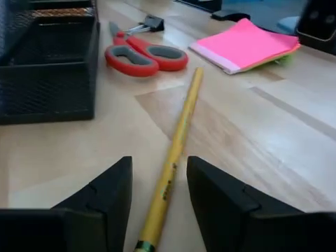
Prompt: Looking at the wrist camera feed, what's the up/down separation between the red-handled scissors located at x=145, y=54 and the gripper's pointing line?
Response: Should be 1.9 in up.

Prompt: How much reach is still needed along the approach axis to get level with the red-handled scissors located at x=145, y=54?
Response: Roughly 5.8 in ahead of the tips.

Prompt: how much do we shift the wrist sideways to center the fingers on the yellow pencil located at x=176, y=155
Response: 0.4 in to the right to line up with the yellow pencil located at x=176, y=155.

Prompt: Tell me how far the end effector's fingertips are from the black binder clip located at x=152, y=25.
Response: Looks like 11.0 in.

